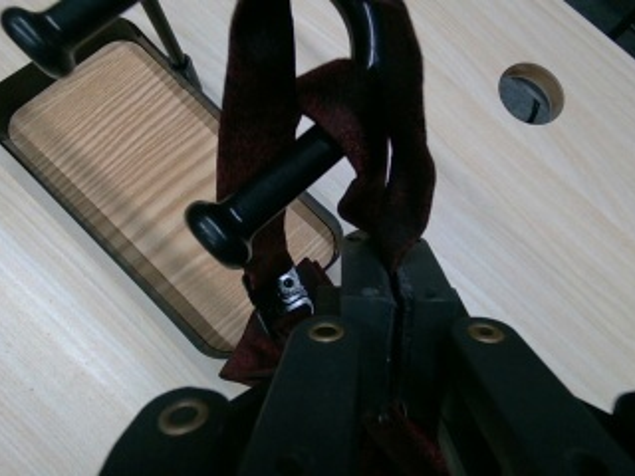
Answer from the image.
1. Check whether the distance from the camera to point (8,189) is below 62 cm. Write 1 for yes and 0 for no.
1
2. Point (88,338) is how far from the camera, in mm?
That's 248 mm.
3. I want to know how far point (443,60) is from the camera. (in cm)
The depth is 30.2 cm.
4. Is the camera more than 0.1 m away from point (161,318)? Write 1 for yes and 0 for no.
1
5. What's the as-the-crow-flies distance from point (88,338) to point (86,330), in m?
They're about 0.005 m apart.
